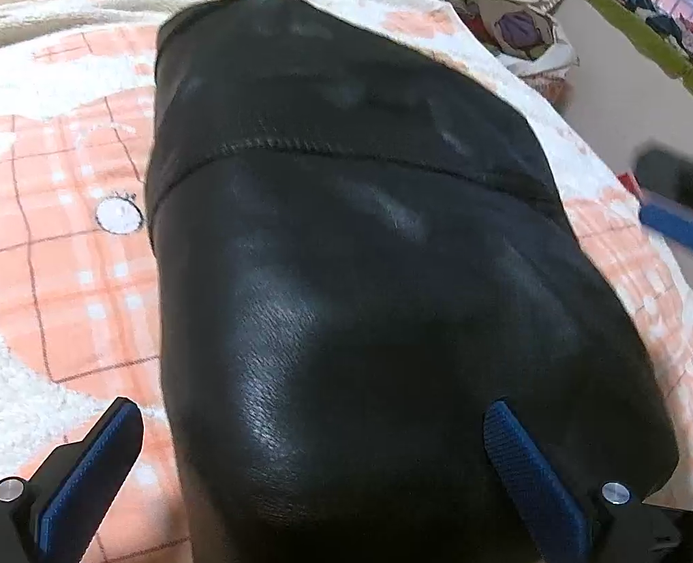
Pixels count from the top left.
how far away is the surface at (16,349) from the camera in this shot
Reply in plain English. Roughly 14.2 cm from the viewpoint.
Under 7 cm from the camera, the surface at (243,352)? no
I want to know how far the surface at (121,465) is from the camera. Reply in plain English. Maybe 8.7 cm.
